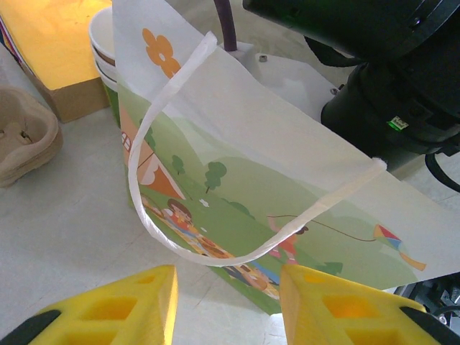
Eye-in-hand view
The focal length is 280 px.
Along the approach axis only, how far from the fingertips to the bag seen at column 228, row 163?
Approximately 6.7 cm.
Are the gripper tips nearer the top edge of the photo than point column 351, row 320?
Yes.
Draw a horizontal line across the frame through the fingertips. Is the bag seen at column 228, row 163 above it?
Yes.
